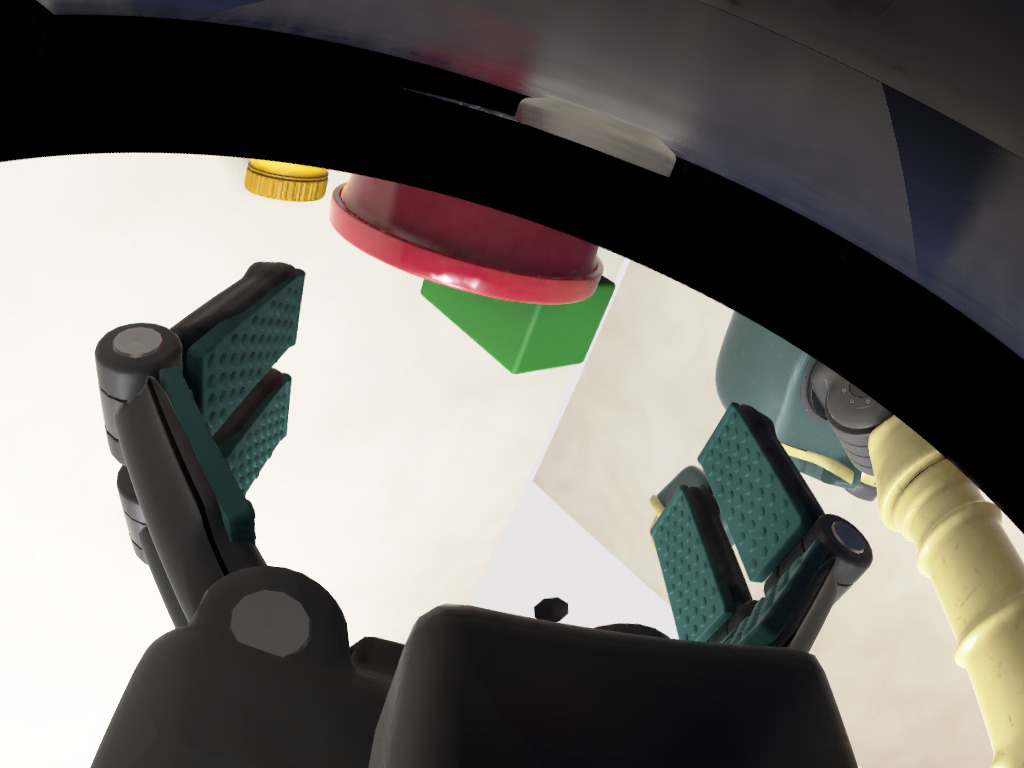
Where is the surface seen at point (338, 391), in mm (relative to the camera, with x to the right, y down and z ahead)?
(-246, 11, 714)

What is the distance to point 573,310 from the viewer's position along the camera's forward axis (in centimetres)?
20.0

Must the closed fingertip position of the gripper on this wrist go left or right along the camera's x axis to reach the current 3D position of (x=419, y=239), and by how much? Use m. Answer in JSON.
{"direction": "left", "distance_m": 0.023}

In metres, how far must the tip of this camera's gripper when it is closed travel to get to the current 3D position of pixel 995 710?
0.455

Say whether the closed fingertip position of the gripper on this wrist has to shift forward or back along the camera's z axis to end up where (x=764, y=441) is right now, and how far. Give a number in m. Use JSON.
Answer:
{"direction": "back", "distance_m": 0.020}

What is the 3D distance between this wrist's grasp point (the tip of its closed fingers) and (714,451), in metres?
0.058

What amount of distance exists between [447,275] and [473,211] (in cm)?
2.0

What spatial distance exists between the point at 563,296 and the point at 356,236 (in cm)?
6.7

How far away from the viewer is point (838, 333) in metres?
0.024

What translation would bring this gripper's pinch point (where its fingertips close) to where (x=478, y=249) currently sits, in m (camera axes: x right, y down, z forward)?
(-0.007, -0.047, 0.010)

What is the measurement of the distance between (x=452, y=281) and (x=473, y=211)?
0.82 inches

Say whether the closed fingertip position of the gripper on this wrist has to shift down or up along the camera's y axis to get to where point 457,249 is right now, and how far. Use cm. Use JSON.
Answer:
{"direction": "up", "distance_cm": 4.7}

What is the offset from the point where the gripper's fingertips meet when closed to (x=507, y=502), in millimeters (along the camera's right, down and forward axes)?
(-9, 298, 1196)

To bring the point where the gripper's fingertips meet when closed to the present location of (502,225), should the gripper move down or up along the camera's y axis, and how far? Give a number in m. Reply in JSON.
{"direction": "up", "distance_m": 0.054}

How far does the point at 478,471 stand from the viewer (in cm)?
112.9

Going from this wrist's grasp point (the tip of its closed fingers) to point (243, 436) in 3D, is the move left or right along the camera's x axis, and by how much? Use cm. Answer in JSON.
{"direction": "left", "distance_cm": 5.7}

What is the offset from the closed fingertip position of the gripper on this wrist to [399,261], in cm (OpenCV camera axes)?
(-2.9, -4.4, 0.9)

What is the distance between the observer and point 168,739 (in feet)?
0.094

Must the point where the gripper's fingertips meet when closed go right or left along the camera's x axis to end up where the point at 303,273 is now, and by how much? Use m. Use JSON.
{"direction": "left", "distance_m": 0.046}

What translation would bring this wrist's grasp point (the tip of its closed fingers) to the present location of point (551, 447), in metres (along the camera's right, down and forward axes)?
(0.215, 0.331, 2.647)
